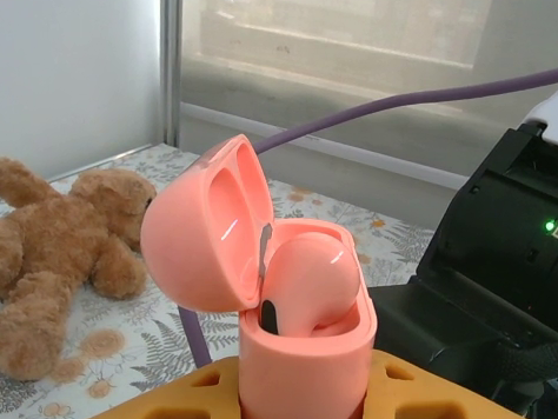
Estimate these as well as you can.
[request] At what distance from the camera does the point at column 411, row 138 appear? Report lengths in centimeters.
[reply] Close to 82.8 centimeters.
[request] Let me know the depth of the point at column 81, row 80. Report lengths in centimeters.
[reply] 81.7 centimeters, roughly.
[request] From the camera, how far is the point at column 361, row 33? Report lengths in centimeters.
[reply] Maybe 80.7 centimeters.
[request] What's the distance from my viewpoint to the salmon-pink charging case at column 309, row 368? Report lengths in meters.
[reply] The camera is 0.063 meters from the salmon-pink charging case at column 309, row 368.
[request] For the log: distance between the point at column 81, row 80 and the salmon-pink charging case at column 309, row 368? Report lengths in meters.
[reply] Best guess: 0.867 meters.
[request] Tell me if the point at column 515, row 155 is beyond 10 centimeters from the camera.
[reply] yep
